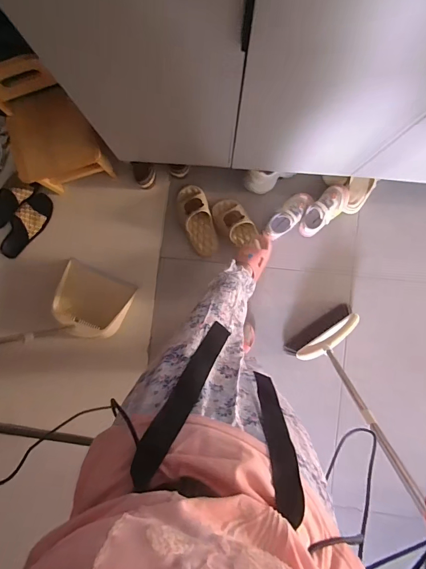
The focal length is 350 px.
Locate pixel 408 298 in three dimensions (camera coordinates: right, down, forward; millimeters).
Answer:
(681, 47, 1283)

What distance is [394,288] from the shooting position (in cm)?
128.1

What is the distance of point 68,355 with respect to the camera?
1201mm

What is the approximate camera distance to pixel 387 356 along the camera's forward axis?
4.179 feet

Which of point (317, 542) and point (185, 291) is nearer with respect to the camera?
point (317, 542)

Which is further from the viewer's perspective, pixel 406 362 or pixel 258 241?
pixel 406 362

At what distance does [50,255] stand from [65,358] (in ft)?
1.269

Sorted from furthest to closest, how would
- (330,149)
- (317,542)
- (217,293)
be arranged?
(330,149) → (217,293) → (317,542)

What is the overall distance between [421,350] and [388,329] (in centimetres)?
12.9

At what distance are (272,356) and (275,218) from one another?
47.9 centimetres

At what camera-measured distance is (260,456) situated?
14.58 inches

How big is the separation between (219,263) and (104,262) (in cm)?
42.4

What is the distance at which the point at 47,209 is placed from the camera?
121.8 cm

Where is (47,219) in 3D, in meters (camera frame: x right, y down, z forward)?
(-0.606, -0.239, 1.225)

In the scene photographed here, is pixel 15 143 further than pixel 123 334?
No

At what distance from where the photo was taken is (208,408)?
0.437 meters

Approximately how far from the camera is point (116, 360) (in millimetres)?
1240

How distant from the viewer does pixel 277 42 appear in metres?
0.770

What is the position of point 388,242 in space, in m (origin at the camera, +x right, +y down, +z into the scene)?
(0.605, -0.148, 1.260)

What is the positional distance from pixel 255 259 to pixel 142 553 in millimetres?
994

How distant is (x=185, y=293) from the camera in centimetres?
124.6

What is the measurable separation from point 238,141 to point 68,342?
2.831 feet

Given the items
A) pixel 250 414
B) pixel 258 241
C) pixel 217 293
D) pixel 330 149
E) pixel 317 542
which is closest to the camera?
pixel 317 542
